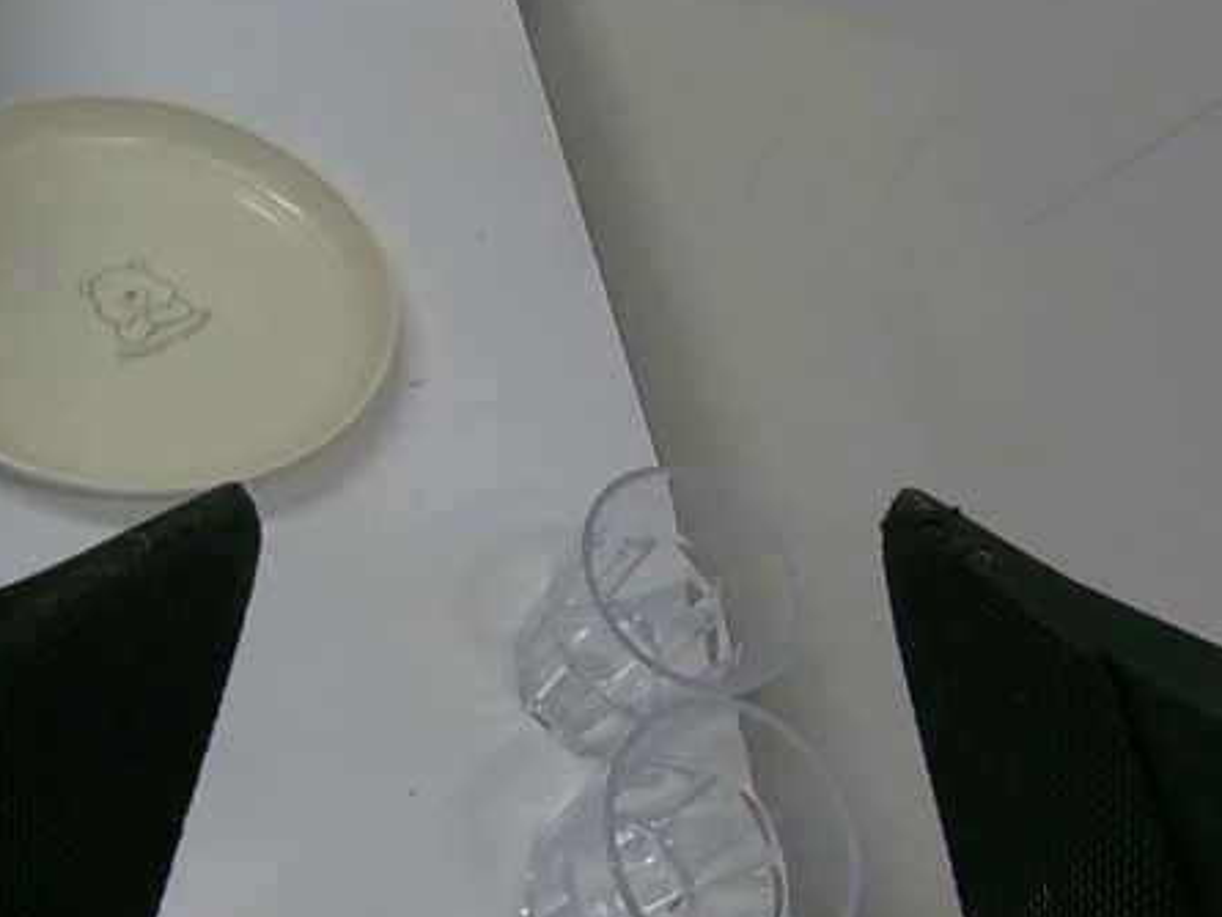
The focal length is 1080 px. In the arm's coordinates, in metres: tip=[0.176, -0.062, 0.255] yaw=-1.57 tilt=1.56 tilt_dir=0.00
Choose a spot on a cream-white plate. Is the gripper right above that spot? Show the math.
Cream-white plate: at (119, 295)
Where the gripper would land: (271, 912)
Gap right in the picture ~ -0.106 m
Gap up in the picture ~ 0.217 m
Picture right, in the arm's axes = (cos(yaw), sin(yaw)) = (cos(-1.57), sin(-1.57)) = (0.001, -1.000)
Picture up, in the arm's axes = (-sin(yaw), cos(yaw)) = (1.000, 0.001)
Move = gap right * picture right + gap up * picture up = -0.106 * (0.001, -1.000) + 0.217 * (1.000, 0.001) = (0.217, 0.106) m
New position = tip + move = (0.176, -0.062) + (0.217, 0.106) = (0.393, 0.044) m
Distance to move = sqrt(0.217**2 + 0.106**2) = 0.242 m
Lined up (within 0.02 m)? 0.242 >= 0.02, so no
